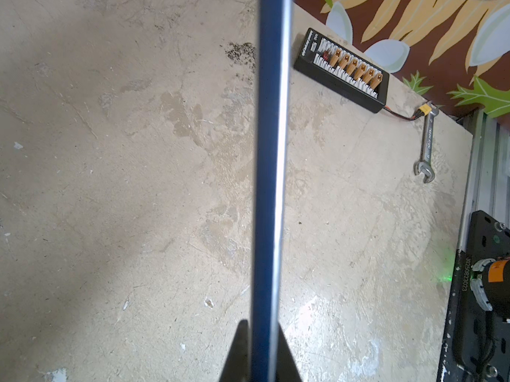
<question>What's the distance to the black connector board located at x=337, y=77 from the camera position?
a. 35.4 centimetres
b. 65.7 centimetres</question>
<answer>a.</answer>
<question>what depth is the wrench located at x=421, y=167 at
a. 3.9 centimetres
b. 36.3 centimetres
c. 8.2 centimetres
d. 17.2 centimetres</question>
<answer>b.</answer>
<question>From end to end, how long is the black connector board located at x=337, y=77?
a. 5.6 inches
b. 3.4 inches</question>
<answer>a.</answer>
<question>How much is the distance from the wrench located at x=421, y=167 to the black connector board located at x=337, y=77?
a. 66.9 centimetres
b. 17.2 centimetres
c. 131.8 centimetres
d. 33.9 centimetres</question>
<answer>b.</answer>
